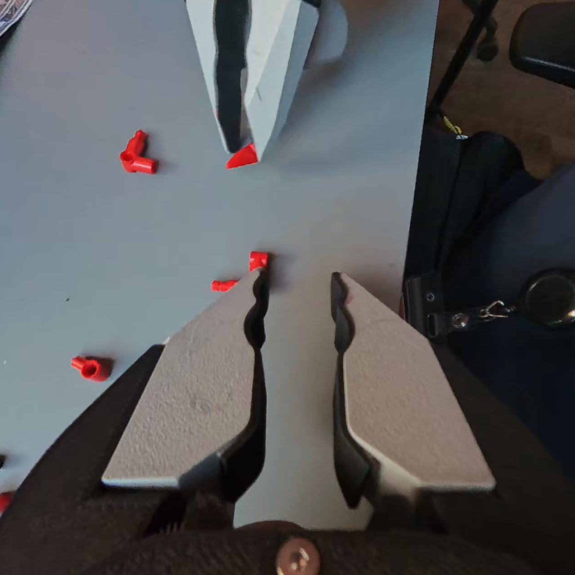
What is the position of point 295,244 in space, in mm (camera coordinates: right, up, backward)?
(5, 20, -185)

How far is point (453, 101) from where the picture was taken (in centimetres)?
113.6

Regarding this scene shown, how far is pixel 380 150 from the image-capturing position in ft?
0.685

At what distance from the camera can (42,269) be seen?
0.568 feet

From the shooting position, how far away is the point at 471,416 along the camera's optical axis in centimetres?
7.2

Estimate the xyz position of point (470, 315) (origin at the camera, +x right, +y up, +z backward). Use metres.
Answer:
(0.106, -0.017, -0.204)

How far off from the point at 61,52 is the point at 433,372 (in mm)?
258

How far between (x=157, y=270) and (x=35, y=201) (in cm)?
7.0

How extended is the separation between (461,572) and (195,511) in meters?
0.040

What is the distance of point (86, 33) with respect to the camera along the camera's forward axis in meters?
0.224

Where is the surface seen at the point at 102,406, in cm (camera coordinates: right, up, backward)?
(-3.9, -2.6, -7.8)

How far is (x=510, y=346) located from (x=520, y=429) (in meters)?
0.138

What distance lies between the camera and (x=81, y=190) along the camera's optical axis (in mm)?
189

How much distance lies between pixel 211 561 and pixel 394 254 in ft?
0.533

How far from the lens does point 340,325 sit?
10.7cm

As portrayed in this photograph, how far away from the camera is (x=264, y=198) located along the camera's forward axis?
0.194 meters

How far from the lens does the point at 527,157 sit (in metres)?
1.080
